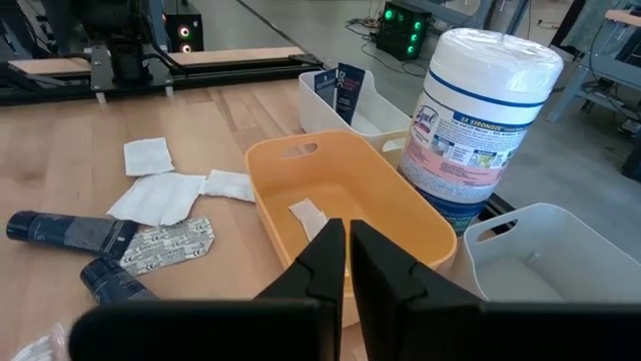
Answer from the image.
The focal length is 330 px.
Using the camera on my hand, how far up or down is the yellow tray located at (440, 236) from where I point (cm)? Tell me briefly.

Around 9.6 centimetres down, I think.

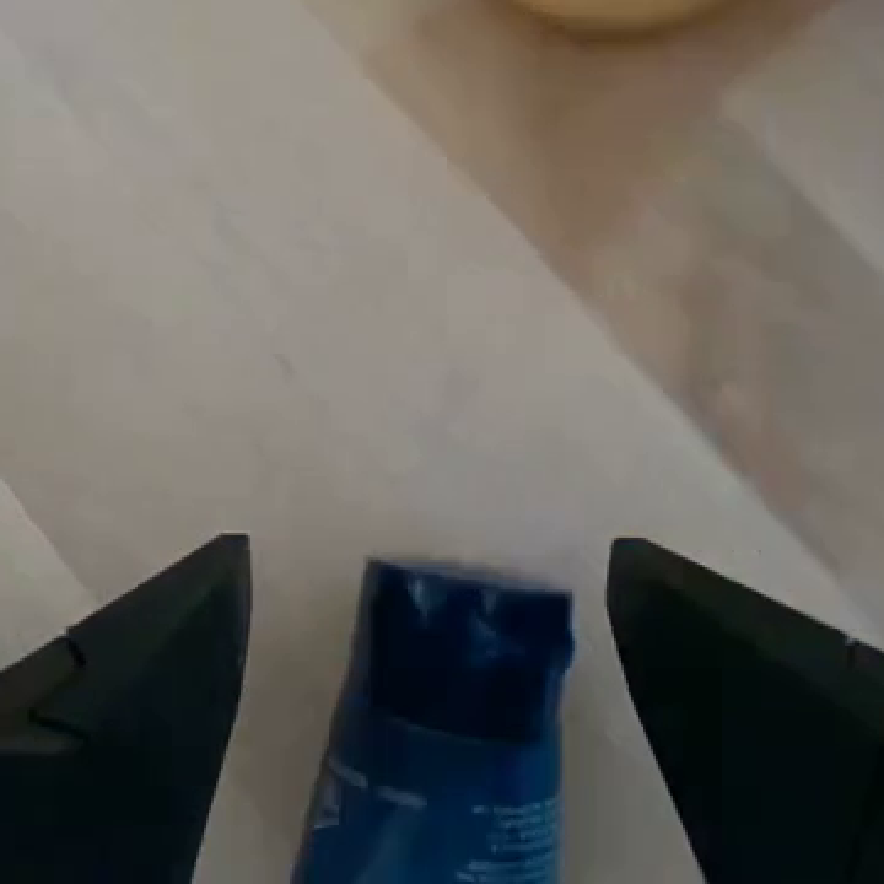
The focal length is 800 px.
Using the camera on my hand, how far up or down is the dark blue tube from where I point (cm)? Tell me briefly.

Around 0.9 centimetres down, I think.

